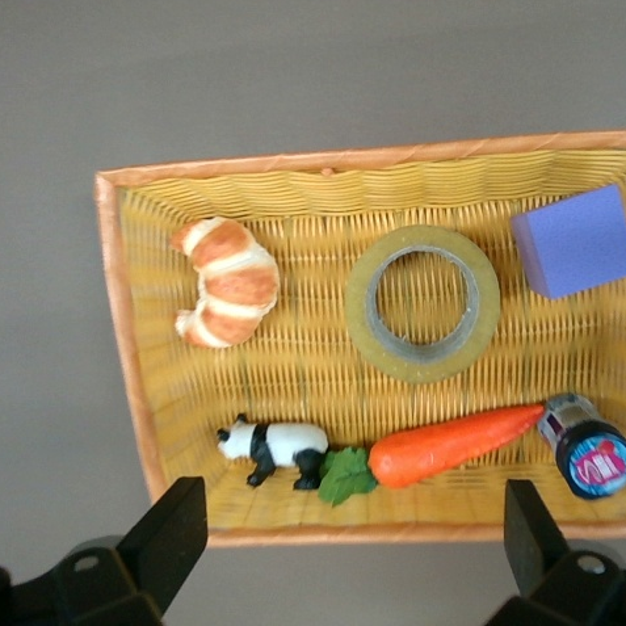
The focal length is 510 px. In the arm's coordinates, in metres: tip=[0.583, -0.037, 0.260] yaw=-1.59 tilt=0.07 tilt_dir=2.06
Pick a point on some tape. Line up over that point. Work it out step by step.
Tape: pixel (411, 362)
Where the gripper would land: (389, 368)
Offset right in the picture ≈ 0.016 m
Offset up in the picture ≈ 0.003 m
Picture right, in the arm's axes = (cos(yaw), sin(yaw)) = (cos(-1.59), sin(-1.59)) = (-0.019, -1.000)
Picture up, in the arm's axes = (-sin(yaw), cos(yaw)) = (1.000, -0.019)
Move = offset right × picture right + offset up × picture up = 0.016 × (-0.019, -1.000) + 0.003 × (1.000, -0.019) = (0.003, -0.016) m
Goal = tip + move = (0.583, -0.037) + (0.003, -0.016) = (0.586, -0.053) m
Length of the move = √(0.003² + (-0.016)²) = 0.016 m
Lined up before moving (within 0.02 m)? 0.016 < 0.02, so yes
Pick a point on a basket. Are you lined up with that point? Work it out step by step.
Basket: pixel (612, 343)
Where the gripper would land: (389, 368)
Offset right in the picture ≈ 0.173 m
Offset up in the picture ≈ 0.009 m
Picture right, in the arm's axes = (cos(yaw), sin(yaw)) = (cos(-1.59), sin(-1.59)) = (-0.019, -1.000)
Picture up, in the arm's axes = (-sin(yaw), cos(yaw)) = (1.000, -0.019)
Move = offset right × picture right + offset up × picture up = 0.173 × (-0.019, -1.000) + 0.009 × (1.000, -0.019) = (0.006, -0.173) m
Goal = tip + move = (0.583, -0.037) + (0.006, -0.173) = (0.589, -0.210) m
Length of the move = √(0.006² + (-0.173)²) = 0.173 m
Lined up (within 0.02 m)? 0.173 ≥ 0.02, so no
